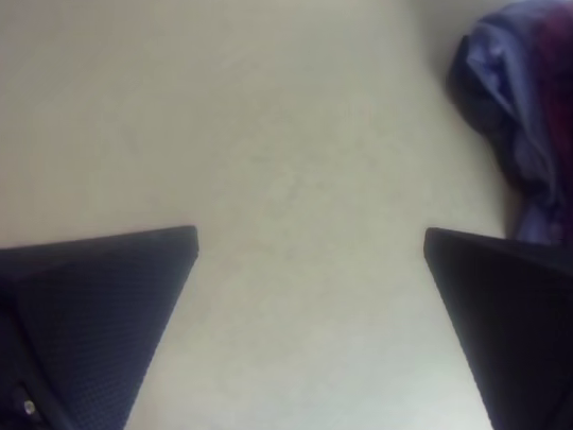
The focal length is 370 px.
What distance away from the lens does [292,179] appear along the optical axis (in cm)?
25.4

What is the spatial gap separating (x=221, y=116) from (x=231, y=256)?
0.102 meters

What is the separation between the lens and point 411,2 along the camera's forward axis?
12.28 inches

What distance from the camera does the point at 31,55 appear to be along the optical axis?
250mm

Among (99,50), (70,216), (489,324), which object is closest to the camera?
(489,324)

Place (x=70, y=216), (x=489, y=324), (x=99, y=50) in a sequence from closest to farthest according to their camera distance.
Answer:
(x=489, y=324)
(x=70, y=216)
(x=99, y=50)

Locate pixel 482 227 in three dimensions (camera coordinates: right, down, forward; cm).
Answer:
(15.5, 1.6, 26.2)

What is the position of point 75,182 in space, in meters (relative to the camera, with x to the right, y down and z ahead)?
(-0.154, -0.017, 0.234)

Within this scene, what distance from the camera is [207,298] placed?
0.229 metres

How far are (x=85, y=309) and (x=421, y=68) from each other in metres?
0.316

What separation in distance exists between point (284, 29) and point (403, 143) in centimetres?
14.1

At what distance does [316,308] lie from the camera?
0.773 ft

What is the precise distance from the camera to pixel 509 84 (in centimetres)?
23.7

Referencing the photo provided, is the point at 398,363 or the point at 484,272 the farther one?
the point at 398,363

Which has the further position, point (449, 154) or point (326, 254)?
point (449, 154)

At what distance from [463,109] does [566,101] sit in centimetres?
9.8

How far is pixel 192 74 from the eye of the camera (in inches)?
10.38

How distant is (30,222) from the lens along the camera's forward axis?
222 millimetres

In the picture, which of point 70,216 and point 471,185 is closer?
point 70,216

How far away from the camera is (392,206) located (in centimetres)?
25.8

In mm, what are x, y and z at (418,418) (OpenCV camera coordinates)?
(90, 154, 224)

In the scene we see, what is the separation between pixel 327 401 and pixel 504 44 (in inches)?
11.63
